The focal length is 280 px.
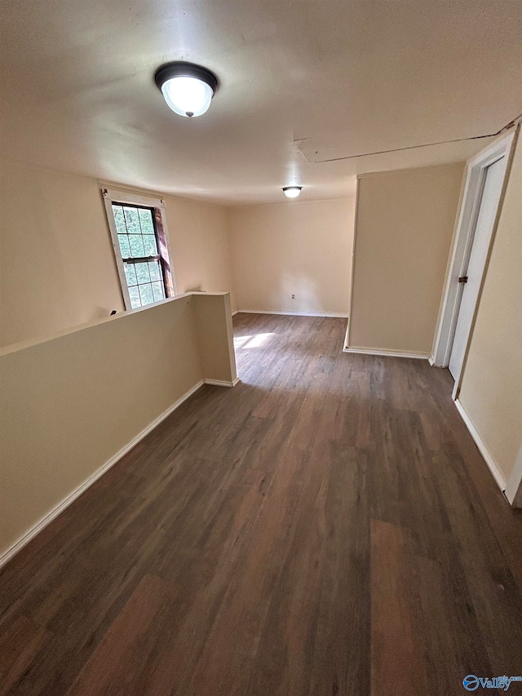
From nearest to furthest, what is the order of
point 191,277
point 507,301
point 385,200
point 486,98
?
point 486,98 → point 507,301 → point 385,200 → point 191,277

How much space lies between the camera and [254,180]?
3297 mm

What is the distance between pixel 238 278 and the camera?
630cm

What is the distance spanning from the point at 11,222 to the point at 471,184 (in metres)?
4.13

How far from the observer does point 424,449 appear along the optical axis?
7.06 feet

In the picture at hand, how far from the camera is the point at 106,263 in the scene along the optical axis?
10.5ft

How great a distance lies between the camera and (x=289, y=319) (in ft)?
19.1

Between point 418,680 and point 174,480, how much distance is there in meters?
1.54

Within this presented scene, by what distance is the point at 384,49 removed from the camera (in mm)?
1030

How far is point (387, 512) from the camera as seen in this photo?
168 centimetres

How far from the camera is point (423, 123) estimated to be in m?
1.76

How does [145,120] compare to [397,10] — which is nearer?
[397,10]

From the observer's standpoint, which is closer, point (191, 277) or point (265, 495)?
point (265, 495)

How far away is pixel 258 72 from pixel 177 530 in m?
2.27

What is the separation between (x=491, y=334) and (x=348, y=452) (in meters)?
1.38

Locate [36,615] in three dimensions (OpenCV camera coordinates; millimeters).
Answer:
(-1006, 1197, 1271)

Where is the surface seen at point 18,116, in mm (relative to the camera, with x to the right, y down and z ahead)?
(-1232, -1176, 1442)

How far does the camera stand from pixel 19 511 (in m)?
1.58

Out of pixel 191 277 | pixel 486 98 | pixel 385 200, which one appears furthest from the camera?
pixel 191 277

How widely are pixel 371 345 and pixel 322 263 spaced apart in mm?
2378

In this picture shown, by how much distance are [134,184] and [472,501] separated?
4.31 meters

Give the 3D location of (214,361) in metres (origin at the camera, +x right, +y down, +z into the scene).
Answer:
(-0.51, 0.15, 3.17)

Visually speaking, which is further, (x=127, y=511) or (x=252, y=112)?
(x=127, y=511)
